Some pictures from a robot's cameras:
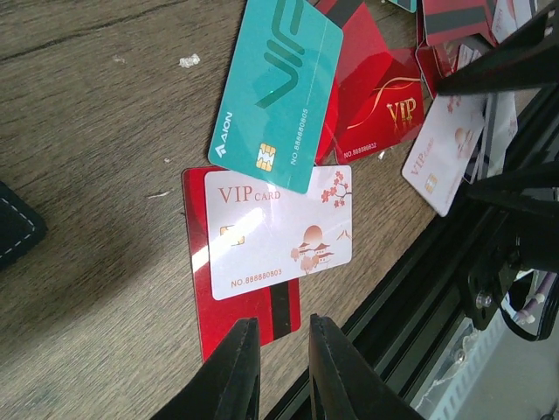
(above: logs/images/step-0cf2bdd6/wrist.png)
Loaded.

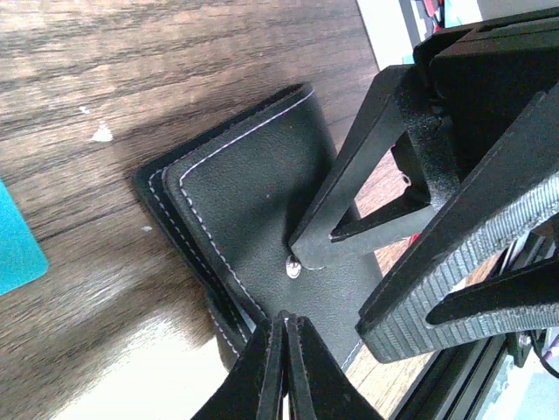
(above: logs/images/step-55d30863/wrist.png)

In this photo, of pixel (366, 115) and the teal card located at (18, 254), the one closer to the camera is the teal card located at (18, 254).
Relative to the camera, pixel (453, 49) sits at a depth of 109 millimetres.
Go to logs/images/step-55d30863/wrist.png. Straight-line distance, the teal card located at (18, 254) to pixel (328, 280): 100 millimetres.
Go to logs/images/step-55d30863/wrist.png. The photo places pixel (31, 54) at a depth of 87 millimetres.
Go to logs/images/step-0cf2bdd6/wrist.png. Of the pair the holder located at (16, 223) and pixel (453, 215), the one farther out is pixel (453, 215).
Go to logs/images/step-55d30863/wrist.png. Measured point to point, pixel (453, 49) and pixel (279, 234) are 82 millimetres apart.
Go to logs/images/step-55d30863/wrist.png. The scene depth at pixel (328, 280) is 136 millimetres.
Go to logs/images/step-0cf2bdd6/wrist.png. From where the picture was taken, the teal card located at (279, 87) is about 152 millimetres away.
